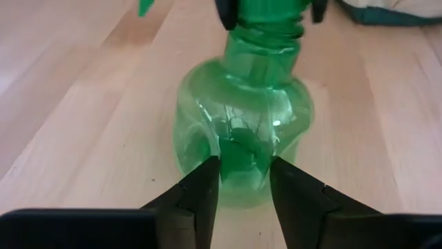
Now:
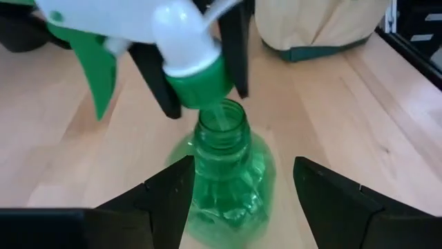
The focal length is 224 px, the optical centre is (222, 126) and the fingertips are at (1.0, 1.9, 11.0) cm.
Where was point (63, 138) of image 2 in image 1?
[104, 44]
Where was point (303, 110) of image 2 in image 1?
[365, 76]
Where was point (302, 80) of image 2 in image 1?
[370, 46]
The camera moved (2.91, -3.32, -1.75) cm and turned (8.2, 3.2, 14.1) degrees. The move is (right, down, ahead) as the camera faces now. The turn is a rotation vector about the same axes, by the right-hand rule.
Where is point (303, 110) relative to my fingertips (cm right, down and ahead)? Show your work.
Match in image 1: (365, 76)
Lens distortion: small
Without the rotation = (365, 76) rotated by (-8.2, -3.2, -14.1) degrees = (333, 80)
Shift in x = 333 − 303 = 30 px
Pixels from centre = 333 − 222 = 111 px
Depth = (focal length × move right − pixels from centre × move ahead) / shift = (224 × 2.91 − 111 × (-1.75)) / 30 = (651.84 − (-194.25)) / 30 = 846.09 / 30 = 28.2 cm
Right of the camera = (x − centre x) × depth / focal length = (303 − 222) × 28.2 / 224 = 10.2 cm
Down from the camera = (y − centre y) × depth / focal length = (110 − 126) × 28.2 / 224 = -2.0 cm
From the fingertips = (right, down, depth) − fingertips = (10.2, -2.0, 28.2) − (1.0, 1.9, 11.0) = (9.2, -3.9, 17.2) cm
Would closing now pinch that exact spot? no
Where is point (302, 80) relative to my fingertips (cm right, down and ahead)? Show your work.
Match in image 1: (370, 46)
Lens distortion: small
Without the rotation = (370, 46) rotated by (-8.2, -3.2, -14.1) degrees = (328, 53)
Shift in y = 53 − 80 = -27 px
Pixels from centre = 53 − 126 = -73 px
Depth = (focal length × move down − pixels from centre × move ahead) / shift = (224 × (-3.32) − (-73) × (-1.75)) / (-27) = (-743.68 − 127.75) / (-27) = -871.43 / (-27) = 32.3 cm
Right of the camera = (x − centre x) × depth / focal length = (302 − 222) × 32.3 / 224 = 11.5 cm
Down from the camera = (y − centre y) × depth / focal length = (80 − 126) × 32.3 / 224 = -6.6 cm
From the fingertips = (right, down, depth) − fingertips = (11.5, -6.6, 32.3) − (1.0, 1.9, 11.0) = (10.5, -8.5, 21.3) cm
Would closing now pinch that exact spot? no
